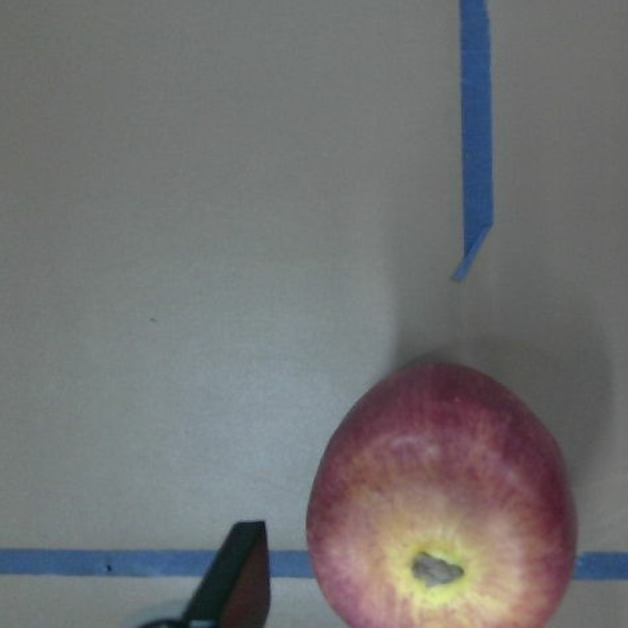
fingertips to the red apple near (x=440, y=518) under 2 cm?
Yep.
